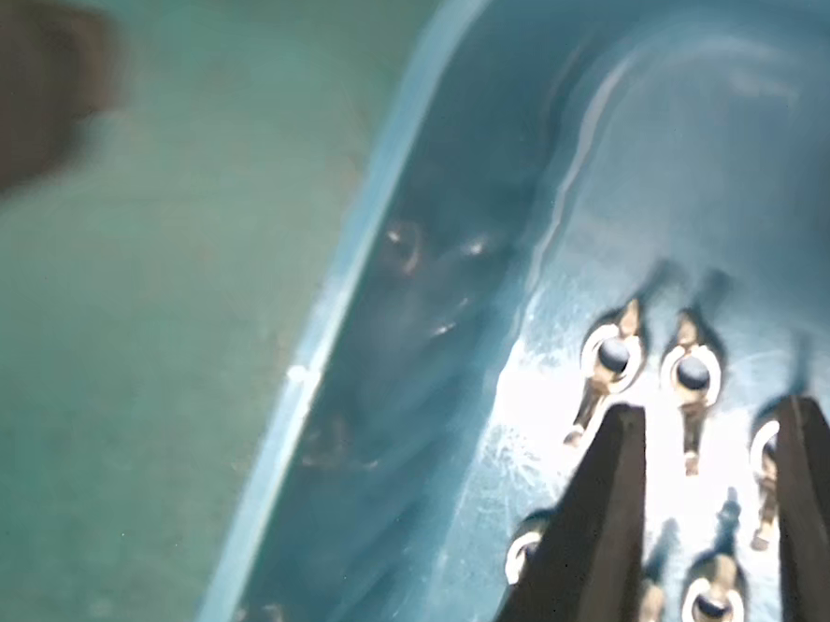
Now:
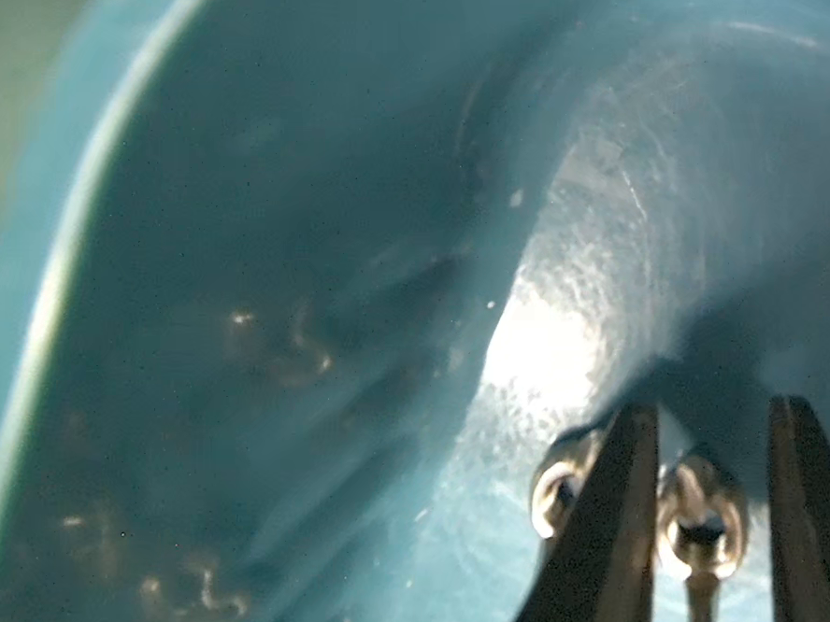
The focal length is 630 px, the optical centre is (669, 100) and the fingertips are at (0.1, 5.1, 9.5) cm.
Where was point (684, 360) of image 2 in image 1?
[681, 261]
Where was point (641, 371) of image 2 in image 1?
[653, 268]
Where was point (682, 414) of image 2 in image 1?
[678, 289]
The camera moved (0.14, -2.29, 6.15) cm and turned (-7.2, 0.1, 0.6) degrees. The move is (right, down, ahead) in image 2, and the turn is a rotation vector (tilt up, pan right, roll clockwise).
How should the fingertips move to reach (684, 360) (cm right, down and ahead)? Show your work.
Same point in image 1: (681, 261)
Lens distortion: small
Corrected for the turn = (681, 261) rotated by (7.2, -0.1, -0.6) degrees = (681, 179)
Shift in y = 179 − 360 = -181 px
Pixels from centre = 179 − 100 = 79 px
Depth = (focal length × move down − pixels from centre × move ahead) / shift = (630 × (-2.29) − 79 × 6.15) / (-181) = (-1442.7 − 485.85) / (-181) = -1928.55 / (-181) = 10.7 cm
Right of the camera ≈ 0.3 cm
Down from the camera ≈ 4.1 cm
From the fingertips = (right, down, depth) − fingertips = (0.3, 4.1, 10.7) − (0.1, 5.1, 9.5) = (0.2, -1.0, 1.2) cm
Between the fingers? maybe
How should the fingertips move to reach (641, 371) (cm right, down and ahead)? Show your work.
Same point in image 1: (653, 268)
Lens distortion: small
Corrected for the turn = (653, 268) rotated by (7.2, -0.1, -0.6) degrees = (654, 186)
Shift in y = 186 − 371 = -185 px
Pixels from centre = 186 − 100 = 86 px
Depth = (focal length × move down − pixels from centre × move ahead) / shift = (630 × (-2.29) − 86 × 6.15) / (-185) = (-1442.7 − 528.9) / (-185) = -1971.6 / (-185) = 10.7 cm
Right of the camera ≈ -0.5 cm
Down from the camera ≈ 4.3 cm
From the fingertips = (right, down, depth) − fingertips = (-0.5, 4.3, 10.7) − (0.1, 5.1, 9.5) = (-0.6, -0.8, 1.2) cm
Between the fingers? maybe
